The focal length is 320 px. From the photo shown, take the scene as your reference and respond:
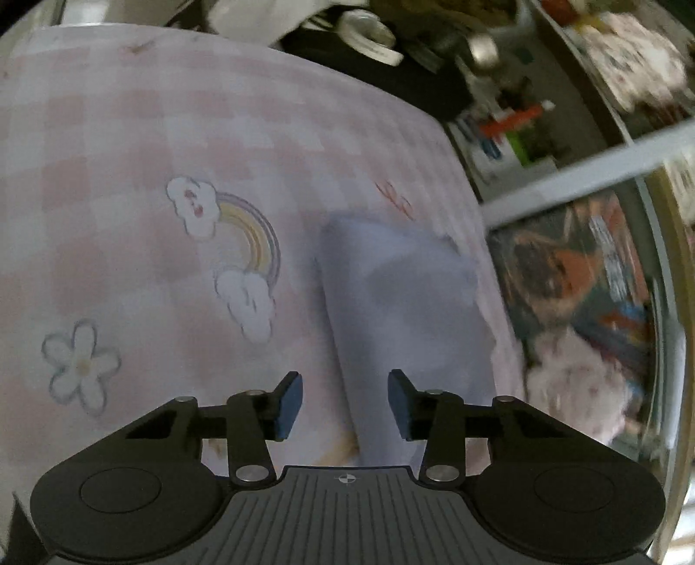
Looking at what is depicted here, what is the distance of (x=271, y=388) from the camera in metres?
0.166

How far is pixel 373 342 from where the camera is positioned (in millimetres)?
194

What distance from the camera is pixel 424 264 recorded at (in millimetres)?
241

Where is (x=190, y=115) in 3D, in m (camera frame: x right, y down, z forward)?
(-0.101, -0.117, 0.165)

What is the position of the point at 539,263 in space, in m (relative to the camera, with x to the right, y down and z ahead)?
(0.283, -0.055, 0.421)

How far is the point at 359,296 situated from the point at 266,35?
32.1cm

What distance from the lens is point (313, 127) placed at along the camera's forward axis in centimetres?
24.4

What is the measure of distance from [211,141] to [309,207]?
82 mm

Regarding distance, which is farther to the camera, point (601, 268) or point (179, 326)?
point (601, 268)

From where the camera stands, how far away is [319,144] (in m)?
0.244

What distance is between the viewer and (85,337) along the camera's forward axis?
0.348ft

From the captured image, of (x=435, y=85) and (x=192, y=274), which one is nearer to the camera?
(x=192, y=274)

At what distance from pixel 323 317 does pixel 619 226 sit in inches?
18.07

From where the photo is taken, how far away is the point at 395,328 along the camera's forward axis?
20.4 cm

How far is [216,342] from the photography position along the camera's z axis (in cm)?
15.1

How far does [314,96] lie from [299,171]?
10.2 cm

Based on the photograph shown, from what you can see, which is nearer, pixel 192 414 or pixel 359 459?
pixel 192 414
